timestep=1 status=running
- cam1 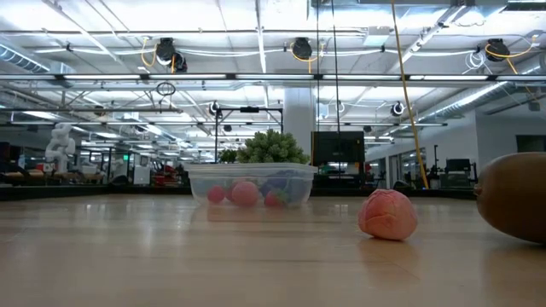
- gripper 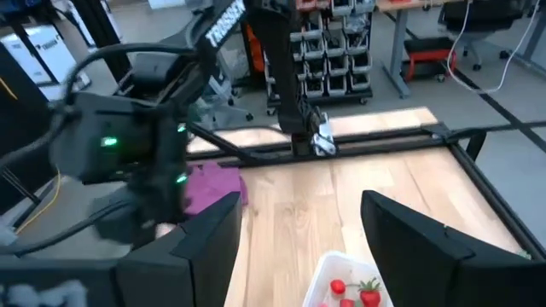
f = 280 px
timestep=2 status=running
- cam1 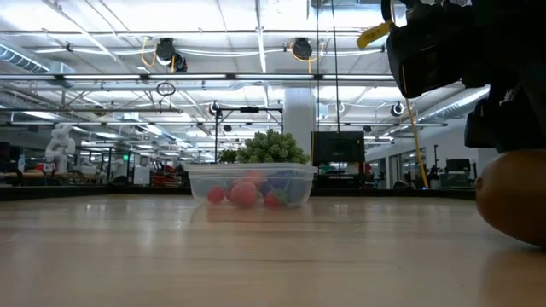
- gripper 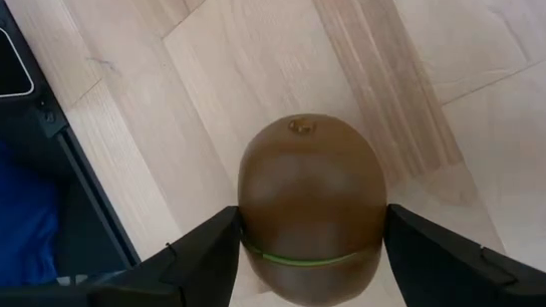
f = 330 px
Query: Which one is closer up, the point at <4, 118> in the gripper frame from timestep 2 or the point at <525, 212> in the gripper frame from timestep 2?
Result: The point at <525, 212> in the gripper frame from timestep 2
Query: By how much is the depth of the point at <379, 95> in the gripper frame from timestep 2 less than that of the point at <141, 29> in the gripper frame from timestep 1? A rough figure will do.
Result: 4.7 m
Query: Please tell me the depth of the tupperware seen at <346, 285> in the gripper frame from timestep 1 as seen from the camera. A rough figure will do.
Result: 0.5 m
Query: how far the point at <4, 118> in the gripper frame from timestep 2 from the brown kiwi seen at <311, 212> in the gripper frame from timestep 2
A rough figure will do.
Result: 0.2 m
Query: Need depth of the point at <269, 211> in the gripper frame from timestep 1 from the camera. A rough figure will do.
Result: 0.6 m
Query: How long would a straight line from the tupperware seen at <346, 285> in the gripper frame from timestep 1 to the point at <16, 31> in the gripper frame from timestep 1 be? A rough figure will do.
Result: 4.2 m
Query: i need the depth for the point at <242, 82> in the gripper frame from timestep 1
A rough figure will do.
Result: 2.8 m
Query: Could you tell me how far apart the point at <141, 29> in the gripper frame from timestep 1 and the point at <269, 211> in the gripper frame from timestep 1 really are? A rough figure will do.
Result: 5.3 m
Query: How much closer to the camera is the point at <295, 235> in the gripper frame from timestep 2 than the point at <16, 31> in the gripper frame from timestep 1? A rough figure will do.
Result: 2.9 m
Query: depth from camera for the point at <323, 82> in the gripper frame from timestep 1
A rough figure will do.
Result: 2.4 m
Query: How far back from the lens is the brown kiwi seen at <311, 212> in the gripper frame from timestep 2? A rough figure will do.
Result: 0.1 m
